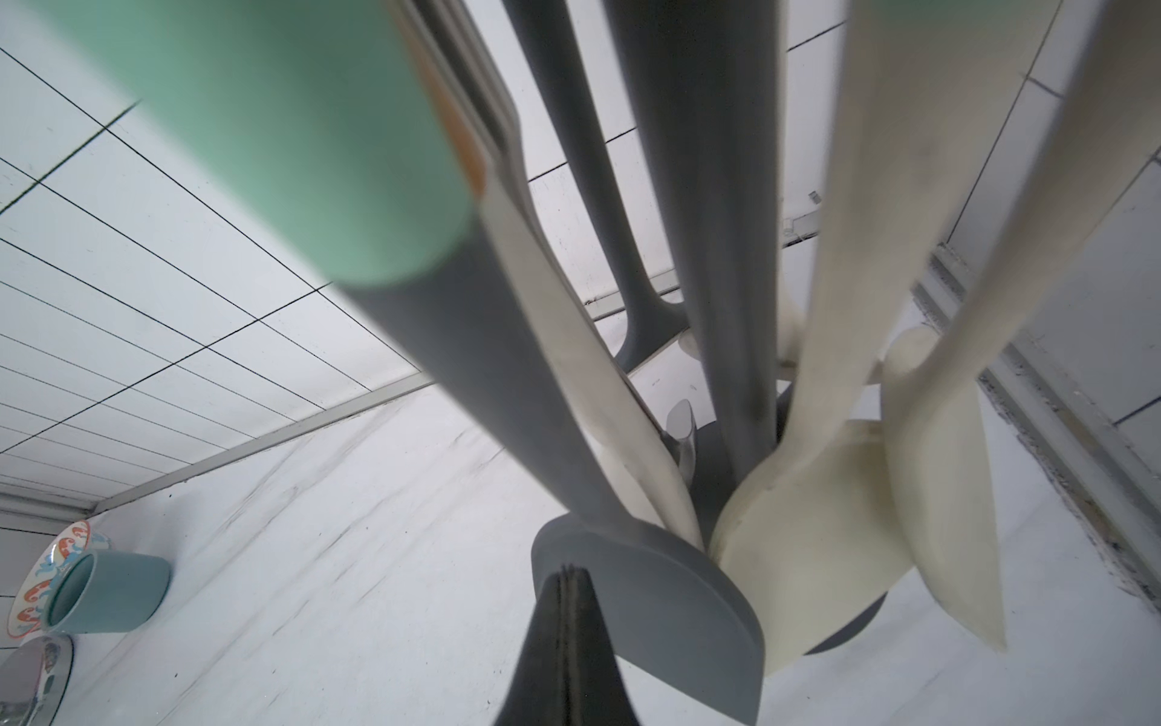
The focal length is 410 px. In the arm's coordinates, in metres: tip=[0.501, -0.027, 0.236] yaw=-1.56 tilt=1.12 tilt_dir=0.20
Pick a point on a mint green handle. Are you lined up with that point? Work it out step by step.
Mint green handle: pixel (284, 84)
Spot straight below the gripper: (691, 647)
Gap right in the image ~ 0.012 m (measured in the arm's xy plane; from this camera angle, the point appears left of the landing spot)
Gap up in the image ~ 0.022 m
Image right, in the arm's axes = (cos(yaw), sin(yaw)) = (cos(-1.56), sin(-1.56)) = (0.011, -1.000)
Image up, in the arm's axes = (-sin(yaw), cos(yaw)) = (1.000, 0.011)
Move = gap right * image right + gap up * image up = 0.012 * (0.011, -1.000) + 0.022 * (1.000, 0.011) = (0.022, -0.012) m
Target = tip + move = (0.501, -0.027) + (0.022, -0.012) = (0.523, -0.039) m
Length of the move = sqrt(0.022**2 + (-0.012)**2) = 0.025 m
Lined up (within 0.02 m)? 0.025 >= 0.02, so no
